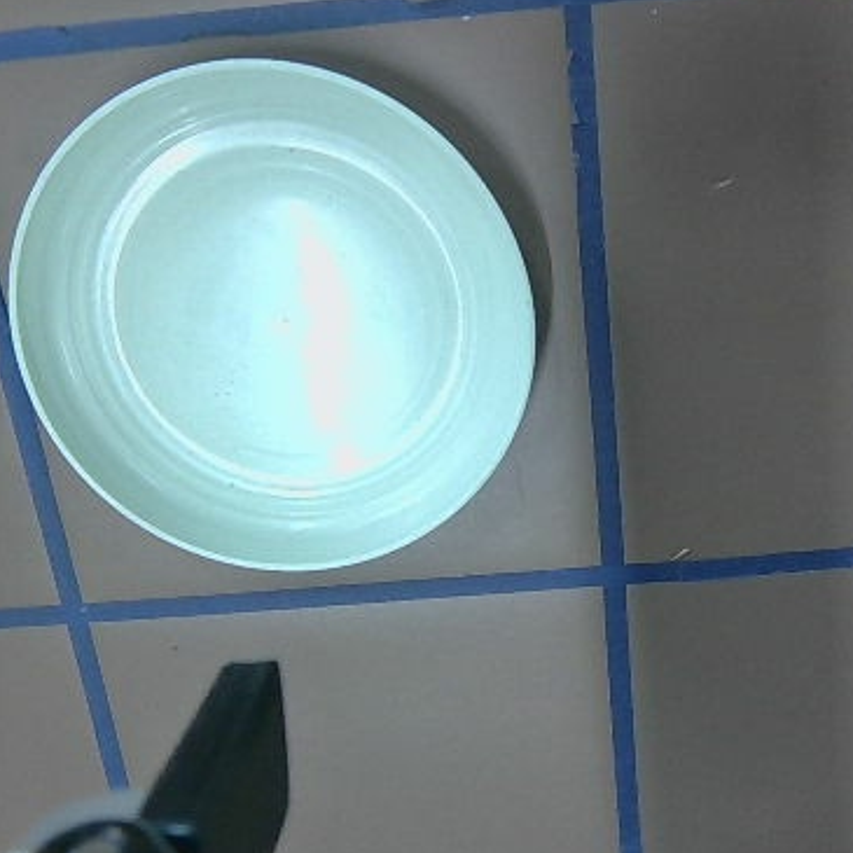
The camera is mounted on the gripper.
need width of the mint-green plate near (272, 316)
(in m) Approx. 0.196m.
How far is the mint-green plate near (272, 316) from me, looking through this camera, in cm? Approx. 42.7cm.
